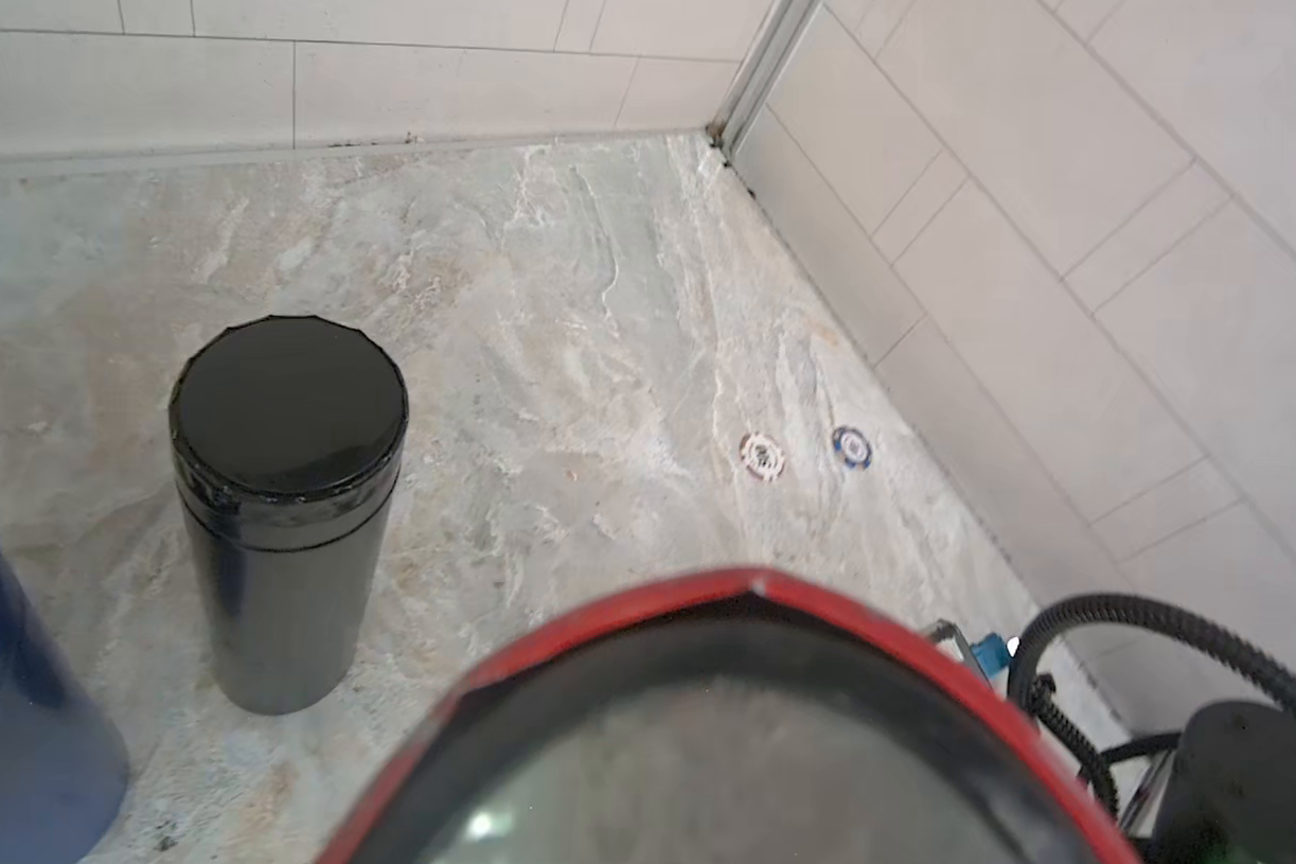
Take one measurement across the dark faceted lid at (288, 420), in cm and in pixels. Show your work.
True size ~ 5.4 cm
Edge pixels: (288, 317), (288, 497)
Size in the image = 497 - 317 = 180 px
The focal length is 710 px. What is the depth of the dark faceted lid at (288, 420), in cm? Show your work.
Depth = focal length * true size / size in the image = 710 * 5.4 / 180 = 21.3 cm
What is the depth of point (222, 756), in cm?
32.9
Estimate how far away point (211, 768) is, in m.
0.326
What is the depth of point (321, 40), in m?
0.514
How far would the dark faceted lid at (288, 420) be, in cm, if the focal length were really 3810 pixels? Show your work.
Depth = focal length * true size / size in the image = 3810 * 5.4 / 180 = 114.3 cm
